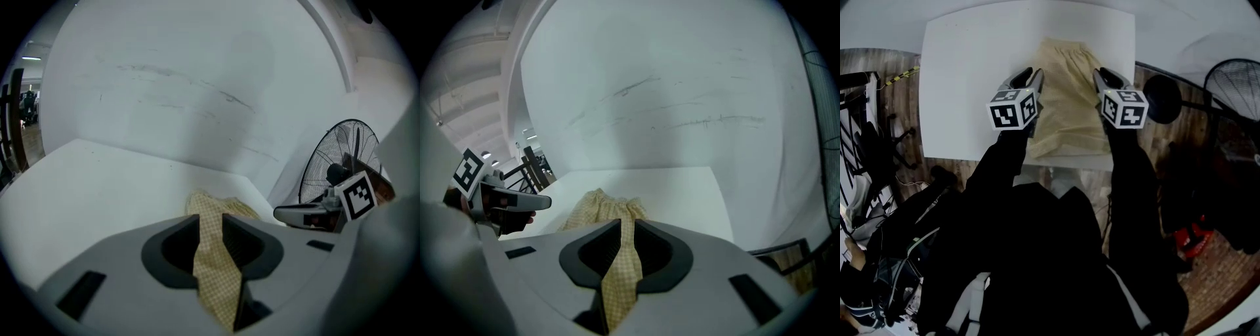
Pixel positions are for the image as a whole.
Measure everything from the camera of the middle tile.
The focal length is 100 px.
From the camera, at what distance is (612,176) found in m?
0.39

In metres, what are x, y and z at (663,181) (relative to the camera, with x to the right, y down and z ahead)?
(0.101, 0.027, 0.278)

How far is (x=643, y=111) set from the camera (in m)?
0.28

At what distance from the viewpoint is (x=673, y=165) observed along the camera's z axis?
32.3cm

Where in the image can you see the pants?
[620,272]

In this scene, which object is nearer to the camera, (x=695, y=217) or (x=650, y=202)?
(x=695, y=217)

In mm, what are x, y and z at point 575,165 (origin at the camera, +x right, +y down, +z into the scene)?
(-337, -42, 590)

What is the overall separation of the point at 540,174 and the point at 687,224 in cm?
234.8

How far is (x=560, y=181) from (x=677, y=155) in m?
0.61

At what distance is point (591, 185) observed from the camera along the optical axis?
38.4 centimetres

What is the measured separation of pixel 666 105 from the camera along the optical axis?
243mm

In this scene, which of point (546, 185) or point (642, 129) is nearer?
point (642, 129)

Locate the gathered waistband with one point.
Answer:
[607, 204]

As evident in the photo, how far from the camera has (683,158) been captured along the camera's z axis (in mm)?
296

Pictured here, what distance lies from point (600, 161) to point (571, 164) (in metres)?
0.28

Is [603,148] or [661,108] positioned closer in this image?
[661,108]

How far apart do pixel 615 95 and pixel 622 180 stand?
0.30 m

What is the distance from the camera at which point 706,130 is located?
227 mm

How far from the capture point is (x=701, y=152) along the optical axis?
0.855 feet
